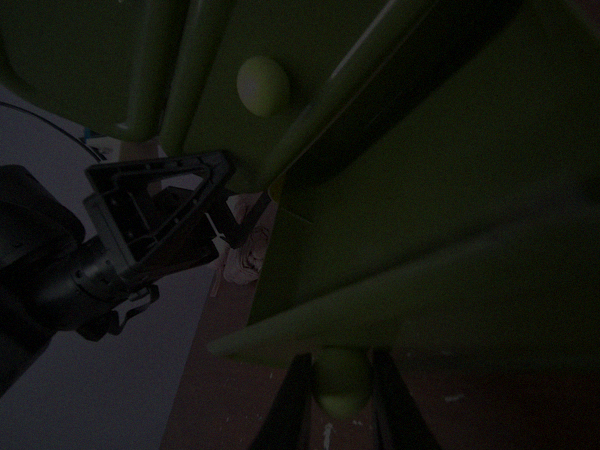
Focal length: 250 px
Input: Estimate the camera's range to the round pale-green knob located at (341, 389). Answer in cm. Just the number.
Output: 7.9
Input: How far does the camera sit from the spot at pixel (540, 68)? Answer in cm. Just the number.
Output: 9.1
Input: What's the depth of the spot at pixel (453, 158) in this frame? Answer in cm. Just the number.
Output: 11.2
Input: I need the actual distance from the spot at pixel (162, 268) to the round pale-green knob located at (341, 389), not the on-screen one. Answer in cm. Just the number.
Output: 15.5
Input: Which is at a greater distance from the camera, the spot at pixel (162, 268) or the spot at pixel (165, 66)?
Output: spot at pixel (162, 268)
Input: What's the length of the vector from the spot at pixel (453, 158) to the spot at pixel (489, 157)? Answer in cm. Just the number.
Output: 1.6
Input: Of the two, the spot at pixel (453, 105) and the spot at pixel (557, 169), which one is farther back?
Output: spot at pixel (453, 105)
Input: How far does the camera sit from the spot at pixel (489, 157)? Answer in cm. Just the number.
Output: 9.8
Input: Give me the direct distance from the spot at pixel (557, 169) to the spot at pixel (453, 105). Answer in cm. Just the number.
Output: 6.1
